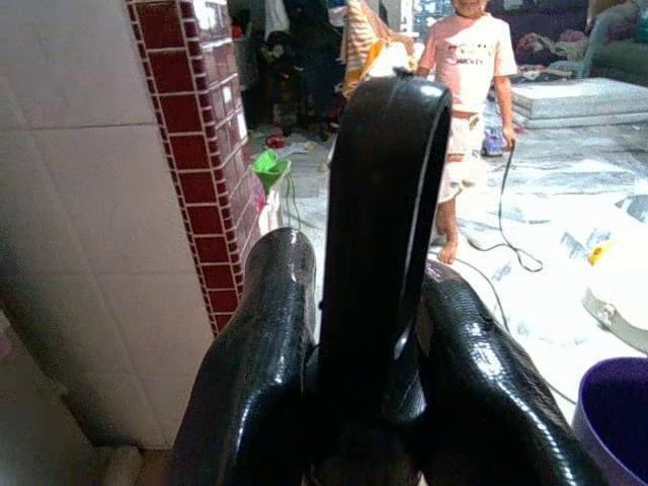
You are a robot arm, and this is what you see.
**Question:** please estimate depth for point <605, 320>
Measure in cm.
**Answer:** 114.3 cm

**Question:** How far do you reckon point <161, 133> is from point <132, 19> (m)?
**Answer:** 0.125 m

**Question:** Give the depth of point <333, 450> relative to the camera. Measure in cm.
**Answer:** 6.5 cm

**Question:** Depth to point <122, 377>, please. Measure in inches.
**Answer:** 31.9 in

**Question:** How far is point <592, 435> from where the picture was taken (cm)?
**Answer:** 60.9 cm

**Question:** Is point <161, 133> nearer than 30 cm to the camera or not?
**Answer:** Nope

